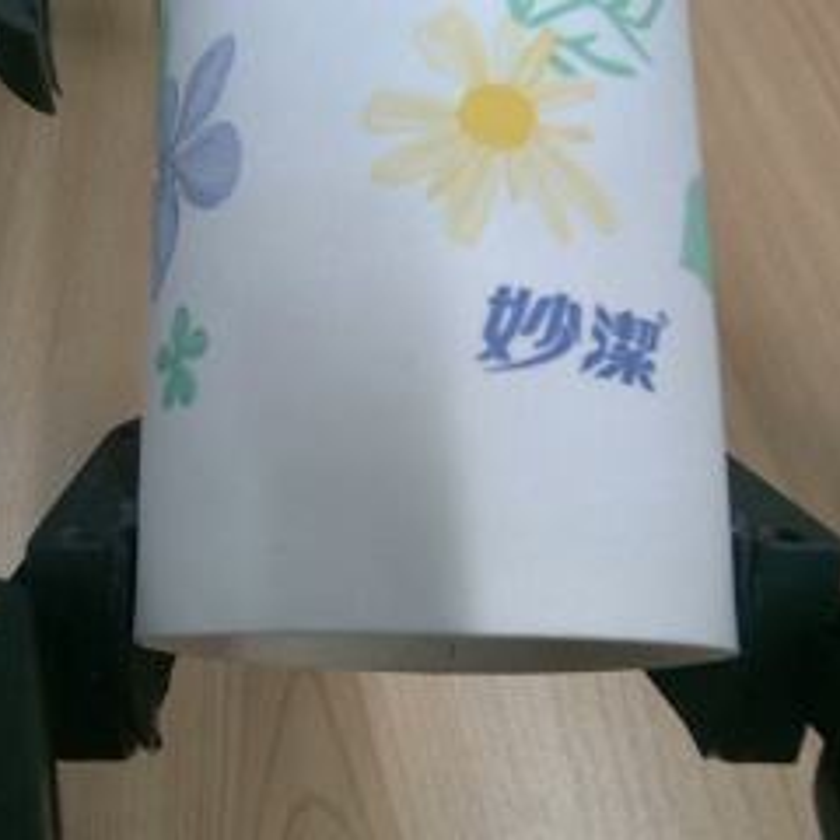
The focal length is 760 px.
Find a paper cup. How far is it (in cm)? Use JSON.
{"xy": [428, 330], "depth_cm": 5.8}
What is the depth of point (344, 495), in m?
0.06
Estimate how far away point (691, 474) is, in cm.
6.4
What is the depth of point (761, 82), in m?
0.28
